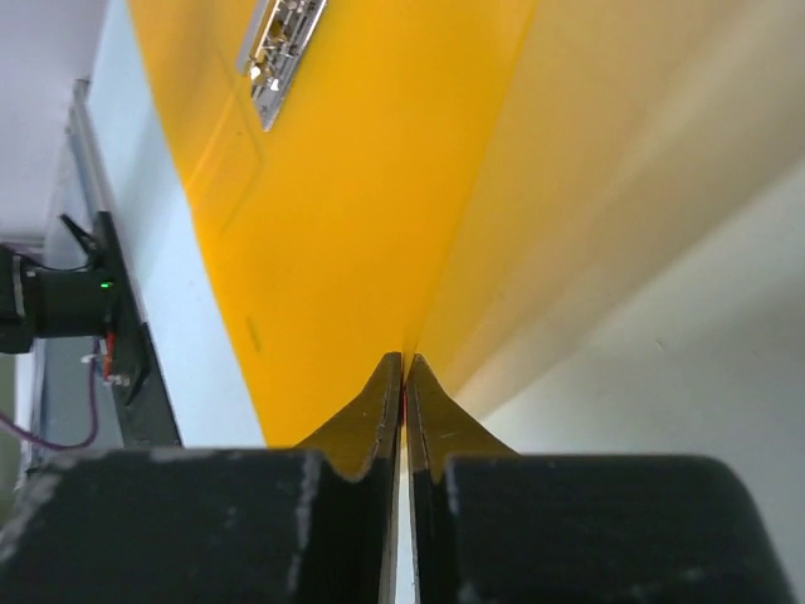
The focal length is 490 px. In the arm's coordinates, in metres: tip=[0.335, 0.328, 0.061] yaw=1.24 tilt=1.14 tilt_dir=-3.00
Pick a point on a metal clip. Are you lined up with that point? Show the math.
Metal clip: pixel (283, 50)
Going straight down, the gripper lands at: (482, 355)
Offset right in the image ≈ -0.123 m
Offset up in the image ≈ 0.161 m
Image right, in the arm's axes = (cos(yaw), sin(yaw)) = (cos(1.24), sin(1.24)) = (0.325, 0.946)
Image up, in the arm's axes = (-sin(yaw), cos(yaw)) = (-0.946, 0.325)
Move = offset right × image right + offset up × image up = -0.123 × (0.325, 0.946) + 0.161 × (-0.946, 0.325) = (-0.192, -0.064) m
Goal = tip + move = (0.335, 0.328) + (-0.192, -0.064) = (0.143, 0.264) m
Distance to move = √((-0.192)² + (-0.064)²) = 0.202 m
Lined up (within 0.02 m)? 0.202 ≥ 0.02, so no
